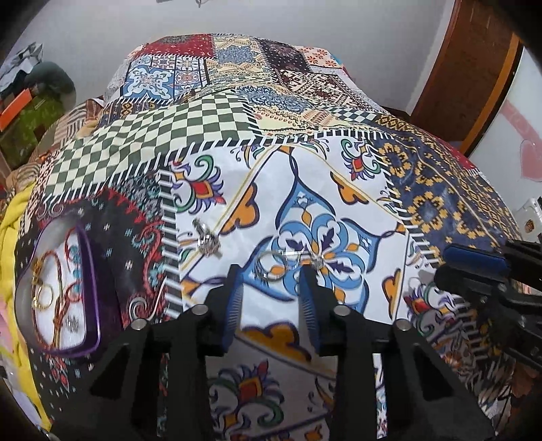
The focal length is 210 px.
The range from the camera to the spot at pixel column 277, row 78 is 45.3cm.
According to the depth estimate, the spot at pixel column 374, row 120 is 27.3cm from the camera.
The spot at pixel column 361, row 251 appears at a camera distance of 14.9cm.
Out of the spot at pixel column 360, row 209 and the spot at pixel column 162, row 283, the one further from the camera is the spot at pixel column 360, row 209.
